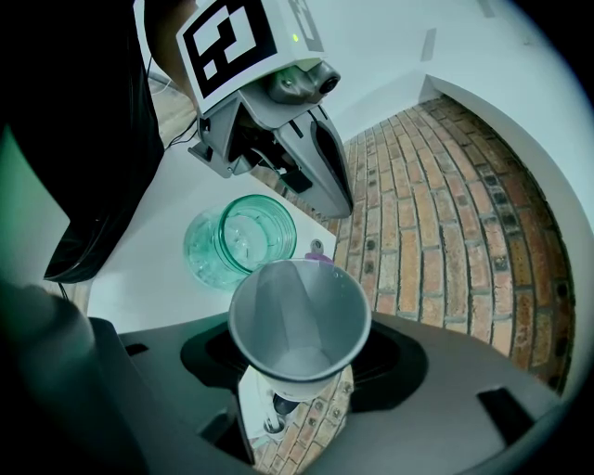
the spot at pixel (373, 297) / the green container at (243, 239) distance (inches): 15
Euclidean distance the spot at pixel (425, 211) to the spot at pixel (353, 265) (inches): 11
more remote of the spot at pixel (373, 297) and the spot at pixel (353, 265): spot at pixel (353, 265)
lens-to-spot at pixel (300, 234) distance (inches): 17
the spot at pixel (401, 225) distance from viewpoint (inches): 15
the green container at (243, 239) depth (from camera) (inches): 12
